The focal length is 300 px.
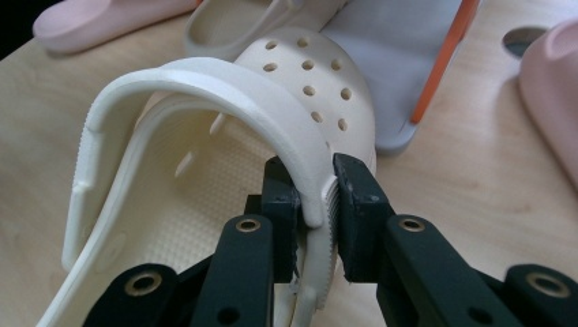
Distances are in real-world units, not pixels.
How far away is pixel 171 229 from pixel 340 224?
0.10 meters

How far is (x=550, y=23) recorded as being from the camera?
27.6cm

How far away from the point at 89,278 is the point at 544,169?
276 mm

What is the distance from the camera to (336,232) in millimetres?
88

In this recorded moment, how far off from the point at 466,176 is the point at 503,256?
58 millimetres

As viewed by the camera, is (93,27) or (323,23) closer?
(323,23)

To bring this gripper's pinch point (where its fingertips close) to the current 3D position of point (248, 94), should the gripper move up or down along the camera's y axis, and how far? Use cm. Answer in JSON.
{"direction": "up", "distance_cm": 2.5}

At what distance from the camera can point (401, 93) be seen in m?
0.25

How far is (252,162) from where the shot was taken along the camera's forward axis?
0.17 metres

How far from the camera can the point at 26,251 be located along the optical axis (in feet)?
0.78

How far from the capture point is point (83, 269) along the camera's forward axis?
10.6 centimetres

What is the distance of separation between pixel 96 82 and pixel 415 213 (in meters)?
0.36

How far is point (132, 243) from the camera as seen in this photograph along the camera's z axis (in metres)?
0.14

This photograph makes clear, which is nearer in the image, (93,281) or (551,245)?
(93,281)

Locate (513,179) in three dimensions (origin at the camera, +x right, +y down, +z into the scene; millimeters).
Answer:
(159, 11, 207)

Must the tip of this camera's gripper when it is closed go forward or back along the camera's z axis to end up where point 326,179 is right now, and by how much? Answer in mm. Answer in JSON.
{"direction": "back", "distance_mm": 23}

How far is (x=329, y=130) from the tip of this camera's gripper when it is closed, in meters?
0.04

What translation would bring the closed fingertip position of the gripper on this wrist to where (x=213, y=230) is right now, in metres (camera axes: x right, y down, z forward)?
(-0.047, 0.028, 0.040)

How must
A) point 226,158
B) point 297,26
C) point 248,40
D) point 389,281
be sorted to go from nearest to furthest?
1. point 389,281
2. point 226,158
3. point 248,40
4. point 297,26

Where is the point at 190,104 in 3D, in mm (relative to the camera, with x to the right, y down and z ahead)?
(-31, -19, 93)

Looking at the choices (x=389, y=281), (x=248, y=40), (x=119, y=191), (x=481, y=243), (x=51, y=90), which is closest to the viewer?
(x=389, y=281)

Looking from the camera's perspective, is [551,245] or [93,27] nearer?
[551,245]

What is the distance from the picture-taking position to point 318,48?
0.566 feet

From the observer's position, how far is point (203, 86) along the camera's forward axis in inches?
3.13

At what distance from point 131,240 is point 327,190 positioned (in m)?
0.10

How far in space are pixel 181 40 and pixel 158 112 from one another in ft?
0.98

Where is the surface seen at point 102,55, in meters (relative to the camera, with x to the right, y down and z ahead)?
(-0.228, -0.133, 0.362)
